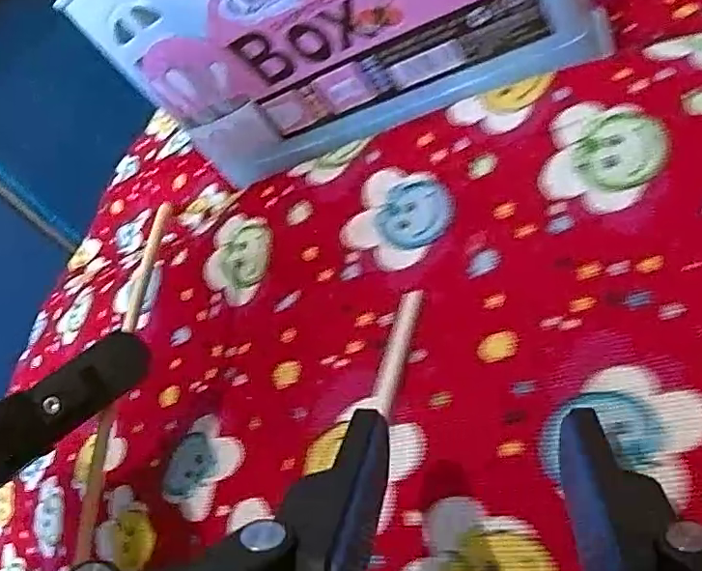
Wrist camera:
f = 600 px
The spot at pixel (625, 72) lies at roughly 17cm from the camera.
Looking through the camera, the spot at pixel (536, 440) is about 13cm away.
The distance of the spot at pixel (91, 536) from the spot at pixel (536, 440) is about 19cm.
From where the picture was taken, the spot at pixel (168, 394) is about 24cm away.
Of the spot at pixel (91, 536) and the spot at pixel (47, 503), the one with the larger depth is the spot at pixel (47, 503).
